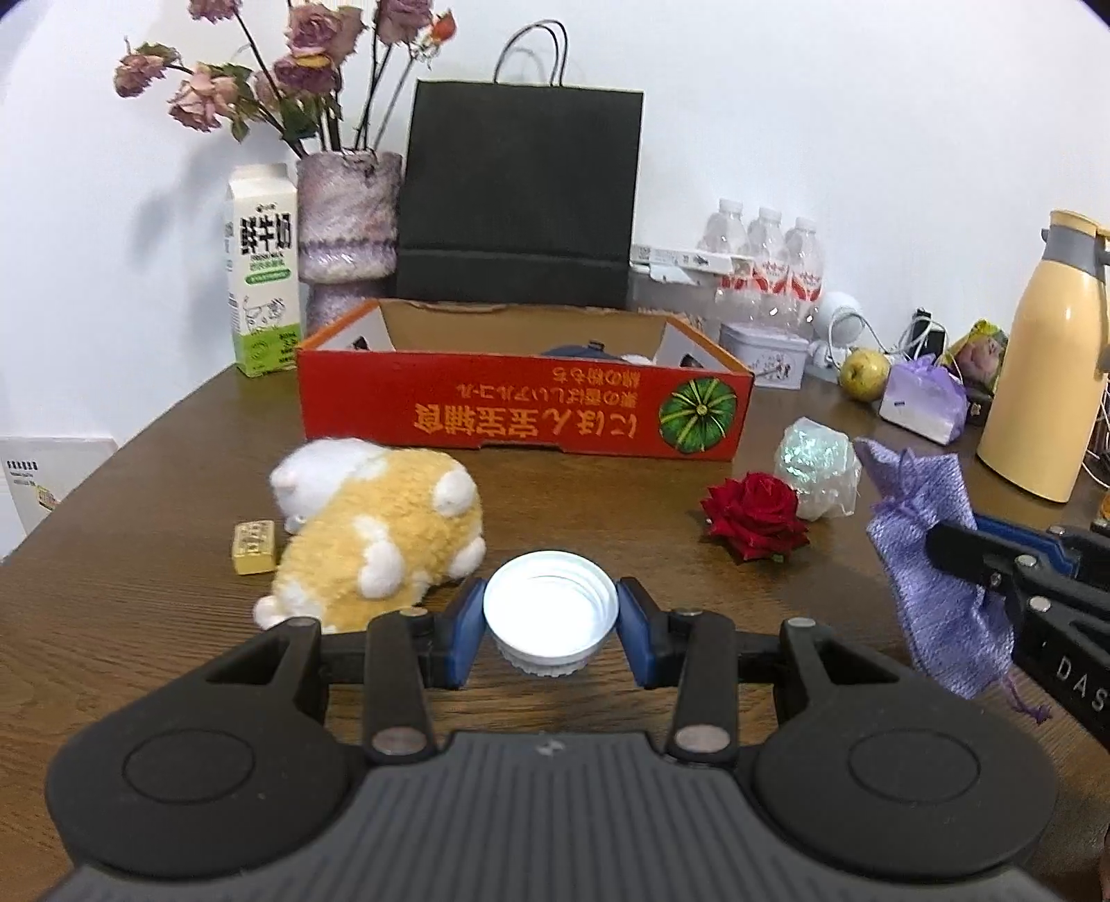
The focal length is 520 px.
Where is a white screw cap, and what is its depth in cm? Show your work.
Pixel: (551, 611)
Endpoints: (503, 655), (595, 563)
Size in pixels = √((595 - 503)² + (655 - 563)²) = 130 px
Real size ≈ 3.6 cm
Depth = focal length · real size / size in pixels = 520 · 3.6 / 130 = 14.4 cm
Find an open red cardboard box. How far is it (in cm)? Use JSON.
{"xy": [526, 410], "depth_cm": 35.1}
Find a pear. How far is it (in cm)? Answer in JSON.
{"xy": [864, 370], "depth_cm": 55.5}
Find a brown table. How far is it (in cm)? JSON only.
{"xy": [173, 568], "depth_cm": 21.3}
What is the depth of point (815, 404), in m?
0.551
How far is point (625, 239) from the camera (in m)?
0.519
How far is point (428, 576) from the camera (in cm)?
20.0
